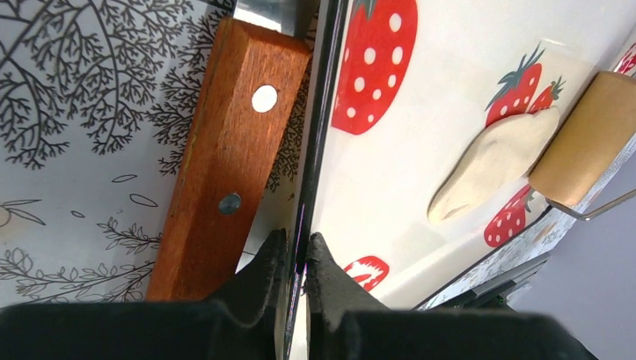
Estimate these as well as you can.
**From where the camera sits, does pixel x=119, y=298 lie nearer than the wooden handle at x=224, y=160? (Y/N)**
N

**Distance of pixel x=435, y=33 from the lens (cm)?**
Looks like 13.8 cm.

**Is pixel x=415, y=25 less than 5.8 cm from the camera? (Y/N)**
N

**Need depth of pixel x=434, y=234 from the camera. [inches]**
10.0 in.

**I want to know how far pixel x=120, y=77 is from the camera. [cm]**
It's roughly 8.1 cm from the lens.

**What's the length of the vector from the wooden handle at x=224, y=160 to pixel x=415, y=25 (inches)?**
Around 3.2 in.

